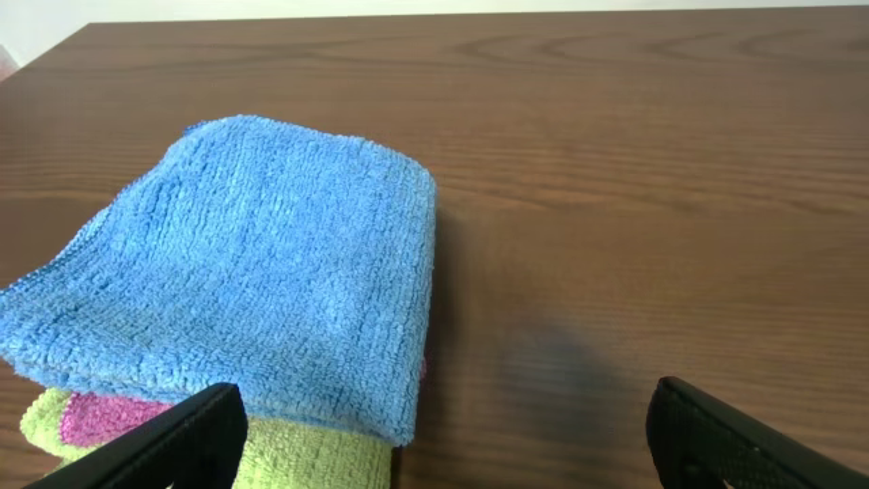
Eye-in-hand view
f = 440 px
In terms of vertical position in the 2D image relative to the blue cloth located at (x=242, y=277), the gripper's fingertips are further down.
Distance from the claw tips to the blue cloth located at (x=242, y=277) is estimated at 104mm.
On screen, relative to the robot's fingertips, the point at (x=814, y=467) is lower.
